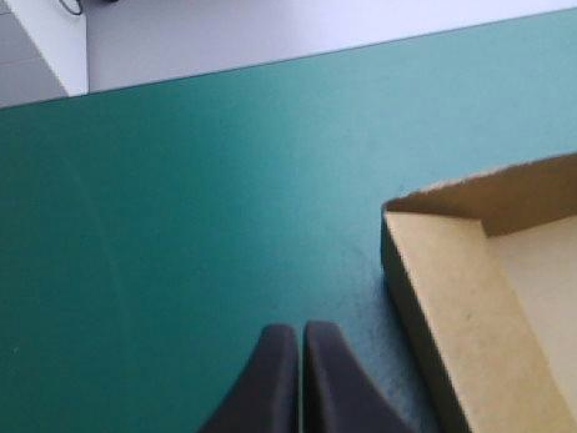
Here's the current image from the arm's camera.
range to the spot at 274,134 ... 63 cm
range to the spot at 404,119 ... 61 cm
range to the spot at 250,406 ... 9 cm
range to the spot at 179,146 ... 64 cm
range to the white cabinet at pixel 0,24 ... 150 cm
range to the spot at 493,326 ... 42 cm
